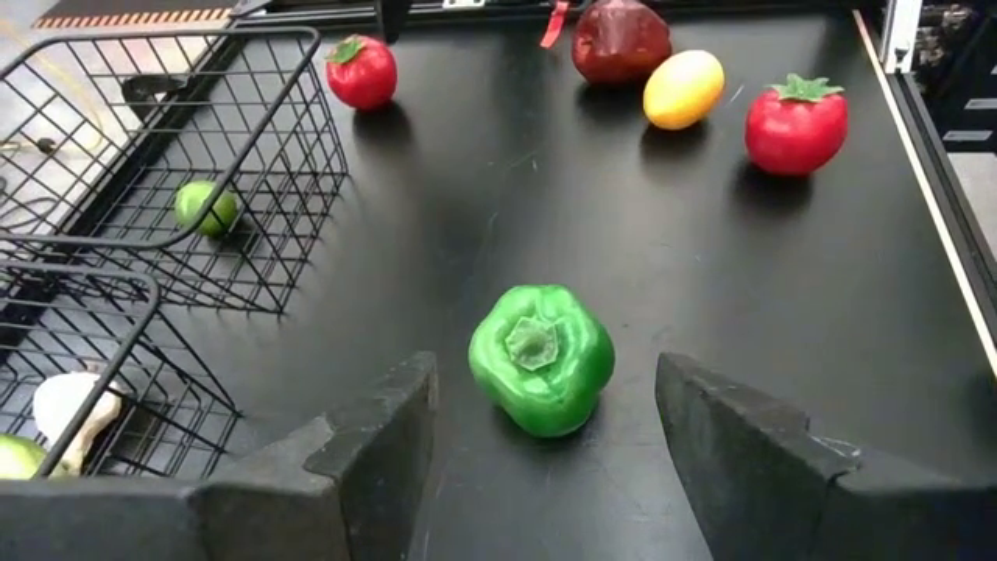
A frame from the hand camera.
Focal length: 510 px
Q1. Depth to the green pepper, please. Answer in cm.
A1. Approximately 26.2 cm.

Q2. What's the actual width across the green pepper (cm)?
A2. Approximately 7.7 cm.

